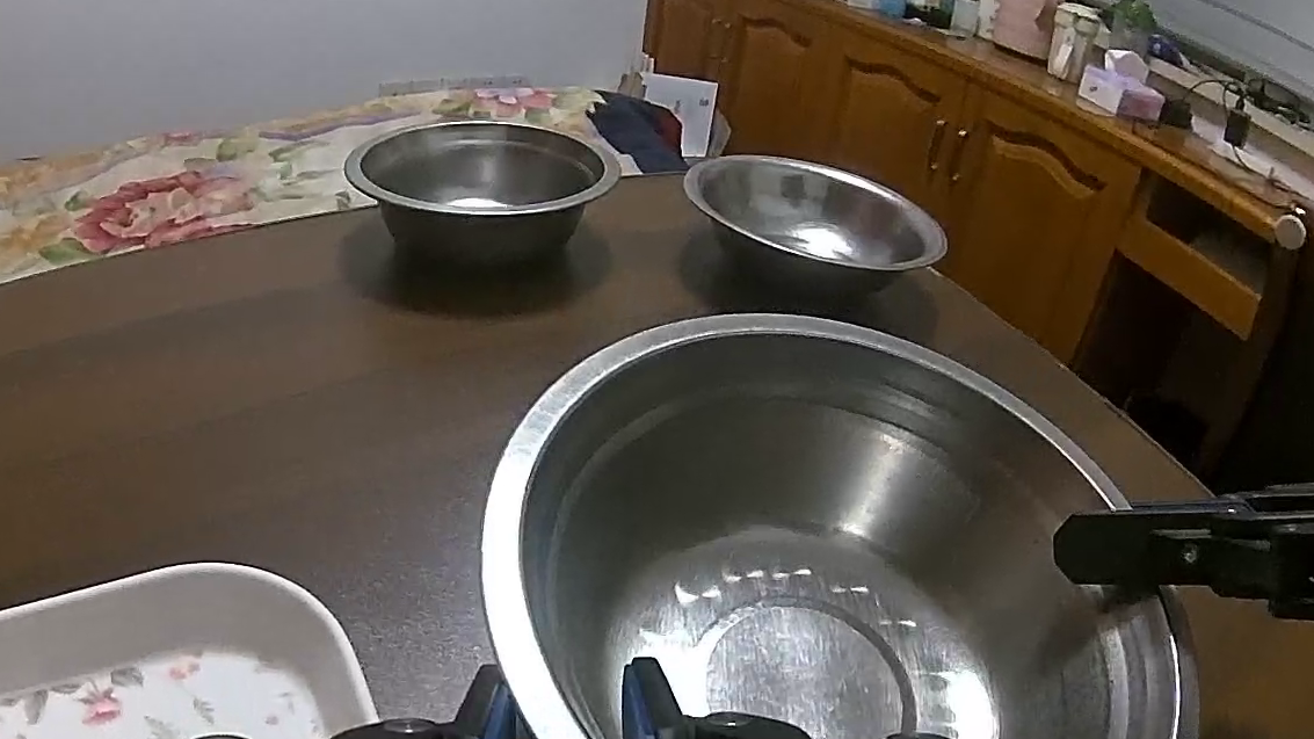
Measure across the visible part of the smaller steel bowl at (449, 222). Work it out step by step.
Real span: about 10.4 cm
Edges: (367, 194), (601, 194)
Span in pixels = 601 - 367 = 234 px
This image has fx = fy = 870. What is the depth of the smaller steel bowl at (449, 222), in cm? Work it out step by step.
Depth = focal length * real span / span in pixels = 870 * 10.4 / 234 = 38.7 cm
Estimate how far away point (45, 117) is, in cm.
167.6
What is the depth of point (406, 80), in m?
2.077
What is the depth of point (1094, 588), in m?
0.203
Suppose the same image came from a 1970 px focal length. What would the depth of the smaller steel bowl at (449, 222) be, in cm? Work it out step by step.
Depth = focal length * real span / span in pixels = 1970 * 10.4 / 234 = 87.6 cm
